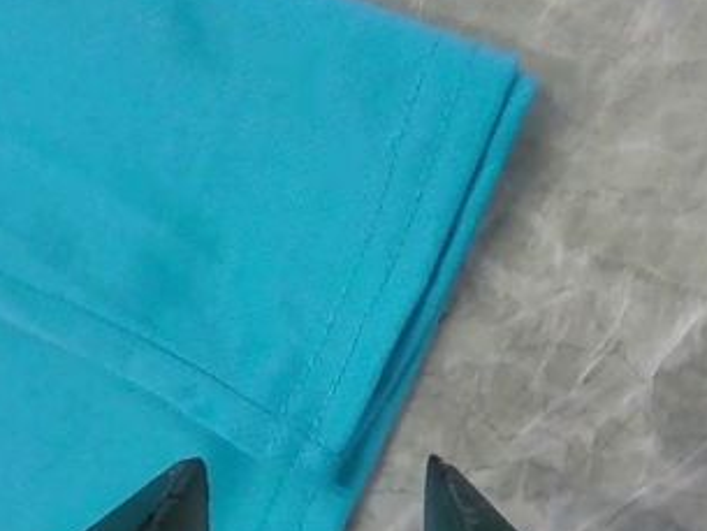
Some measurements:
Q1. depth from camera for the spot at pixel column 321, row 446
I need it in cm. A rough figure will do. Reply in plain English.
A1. Roughly 20 cm from the viewpoint.

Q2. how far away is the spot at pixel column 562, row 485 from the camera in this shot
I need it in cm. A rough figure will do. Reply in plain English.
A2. Depth: 20 cm.

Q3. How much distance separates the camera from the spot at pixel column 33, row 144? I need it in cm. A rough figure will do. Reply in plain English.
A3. Around 21 cm.

